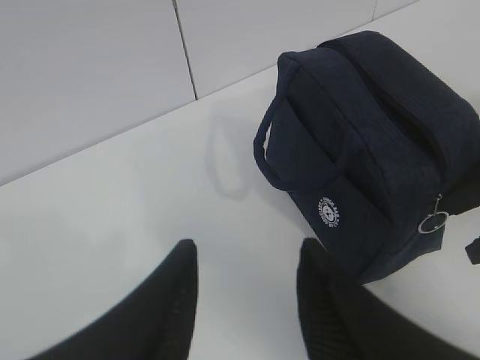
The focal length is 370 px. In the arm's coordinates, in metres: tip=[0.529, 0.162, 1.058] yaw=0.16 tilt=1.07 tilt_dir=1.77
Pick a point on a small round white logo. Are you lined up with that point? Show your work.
Small round white logo: at (330, 211)
Where the gripper would land if lowered straight down: below the image
Error right in the image ≈ 0.073 m
Error up in the image ≈ 0.158 m
Image right, in the arm's axes = (cos(yaw), sin(yaw)) = (cos(0.16), sin(0.16)) = (0.987, 0.159)
Image up, in the arm's axes = (-sin(yaw), cos(yaw)) = (-0.159, 0.987)
Move = error right × image right + error up × image up = 0.073 × (0.987, 0.159) + 0.158 × (-0.159, 0.987) = (0.047, 0.168) m
New position = tip + move = (0.529, 0.162) + (0.047, 0.168) = (0.576, 0.330) m
Distance to move = √(0.047² + 0.168²) = 0.174 m
Lined up (within 0.02 m)? 0.174 ≥ 0.02, so no
